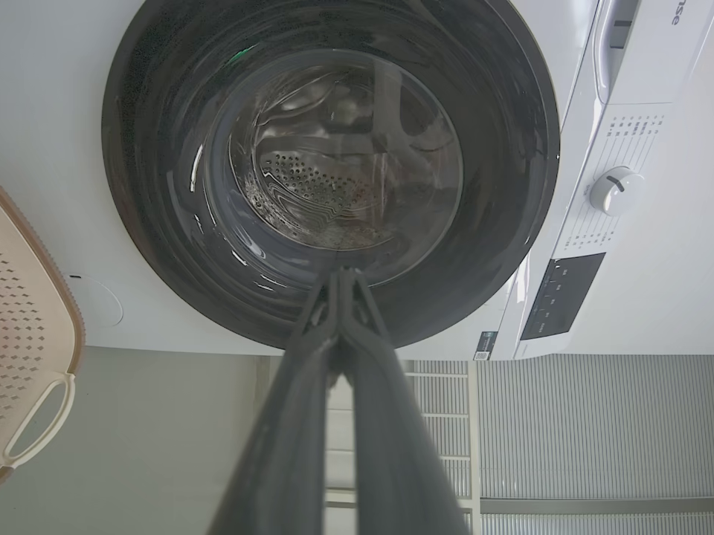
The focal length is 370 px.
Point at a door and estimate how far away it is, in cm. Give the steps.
Pixel: (156, 186)
Edge pixels: (106, 174), (555, 174)
Apparent span = 555 - 106 = 449 px
Actual span ≈ 48.9 cm
Distance = focal length · actual span / apparent span = 370 · 48.9 / 449 = 40.3 cm
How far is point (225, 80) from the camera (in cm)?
38.0
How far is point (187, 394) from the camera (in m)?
1.083
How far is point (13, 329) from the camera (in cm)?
46.3
